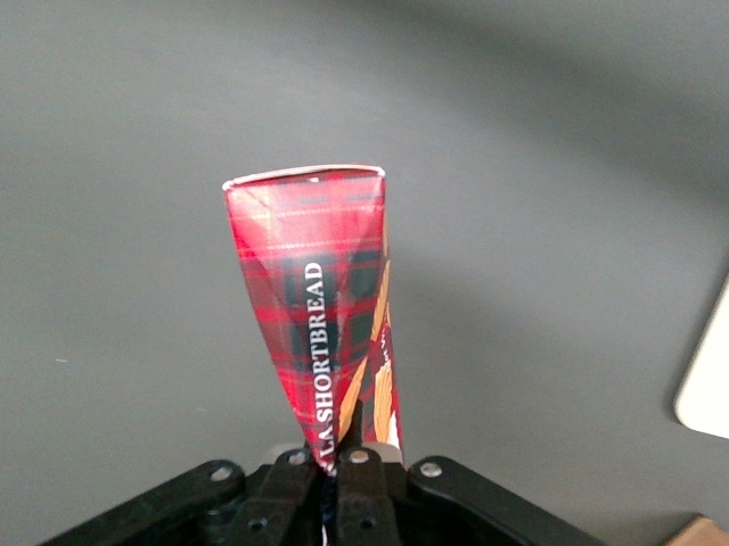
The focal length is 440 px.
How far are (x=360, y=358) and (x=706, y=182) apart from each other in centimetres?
56.6

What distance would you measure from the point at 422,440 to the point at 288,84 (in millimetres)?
480

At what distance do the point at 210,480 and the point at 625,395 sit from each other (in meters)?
0.60

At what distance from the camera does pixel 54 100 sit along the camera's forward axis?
1.721 ft

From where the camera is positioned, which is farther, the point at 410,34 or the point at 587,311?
the point at 587,311

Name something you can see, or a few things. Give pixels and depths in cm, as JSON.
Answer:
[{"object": "box", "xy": [325, 307], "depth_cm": 10.9}]

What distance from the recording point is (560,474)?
59.4 centimetres

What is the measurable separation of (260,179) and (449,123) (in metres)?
0.45

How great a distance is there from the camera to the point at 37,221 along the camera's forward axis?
1.828 feet

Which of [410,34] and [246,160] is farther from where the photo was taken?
[246,160]

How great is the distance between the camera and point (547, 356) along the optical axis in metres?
0.56

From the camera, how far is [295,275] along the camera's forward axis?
10.7cm

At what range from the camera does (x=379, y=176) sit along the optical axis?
4.25 inches

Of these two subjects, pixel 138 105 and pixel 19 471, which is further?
pixel 19 471

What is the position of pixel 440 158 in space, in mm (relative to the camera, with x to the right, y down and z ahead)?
(84, -140, 515)

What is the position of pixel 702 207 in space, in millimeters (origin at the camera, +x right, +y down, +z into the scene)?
(389, -83, 511)

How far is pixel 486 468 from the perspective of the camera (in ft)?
1.96

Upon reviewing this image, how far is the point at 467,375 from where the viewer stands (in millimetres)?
570
